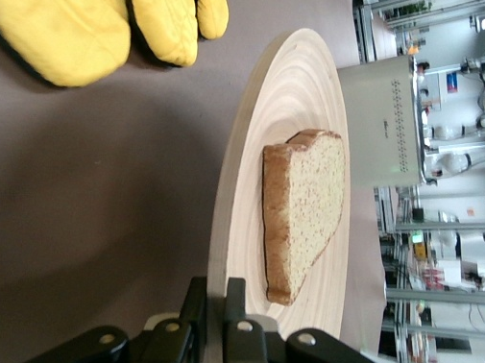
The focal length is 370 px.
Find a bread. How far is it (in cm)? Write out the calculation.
Location: (308, 198)
Opposite edges: (304, 130), (304, 279)
Size in pixels = 279 − 130 = 149 px
Actual size ≈ 10.0 cm
Distance = focal length × actual size ÷ size in pixels = 370 × 10.0 ÷ 149 = 24.8 cm
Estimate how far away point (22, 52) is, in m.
0.174
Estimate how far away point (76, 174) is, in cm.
21.2
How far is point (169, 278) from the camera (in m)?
0.280
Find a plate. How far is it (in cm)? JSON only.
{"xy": [295, 122], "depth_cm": 25.2}
